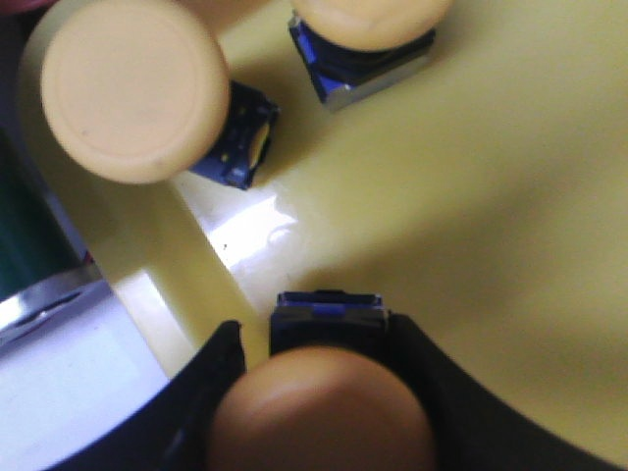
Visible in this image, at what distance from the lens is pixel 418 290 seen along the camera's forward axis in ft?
0.566

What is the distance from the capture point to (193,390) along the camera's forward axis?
8.2 cm

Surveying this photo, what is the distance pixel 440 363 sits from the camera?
89 millimetres

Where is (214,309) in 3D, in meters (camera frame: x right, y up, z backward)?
(-0.032, -0.029, -0.162)

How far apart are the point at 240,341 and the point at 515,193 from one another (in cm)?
11.5

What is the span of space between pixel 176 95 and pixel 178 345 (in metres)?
0.082

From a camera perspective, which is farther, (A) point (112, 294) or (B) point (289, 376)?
(A) point (112, 294)

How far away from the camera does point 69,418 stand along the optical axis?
18.2 cm

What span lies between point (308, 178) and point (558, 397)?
4.60 inches

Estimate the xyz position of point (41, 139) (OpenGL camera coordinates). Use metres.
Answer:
(-0.081, 0.025, -0.147)

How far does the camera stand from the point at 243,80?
0.173 metres

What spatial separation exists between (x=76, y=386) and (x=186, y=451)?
13.8 cm

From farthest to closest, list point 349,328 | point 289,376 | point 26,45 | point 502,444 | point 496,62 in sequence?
point 496,62 > point 26,45 > point 349,328 > point 289,376 > point 502,444

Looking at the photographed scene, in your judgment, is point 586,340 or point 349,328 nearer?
point 349,328

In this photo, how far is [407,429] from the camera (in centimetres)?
8.1

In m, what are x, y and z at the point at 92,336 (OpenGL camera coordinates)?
(-0.081, -0.042, -0.181)

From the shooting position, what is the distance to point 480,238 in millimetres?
171

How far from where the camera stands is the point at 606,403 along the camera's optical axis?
17.0 cm

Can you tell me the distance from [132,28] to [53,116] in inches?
0.94

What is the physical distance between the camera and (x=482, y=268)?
0.171m

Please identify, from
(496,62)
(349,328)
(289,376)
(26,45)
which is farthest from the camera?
(496,62)

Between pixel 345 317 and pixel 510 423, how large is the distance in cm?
4.8
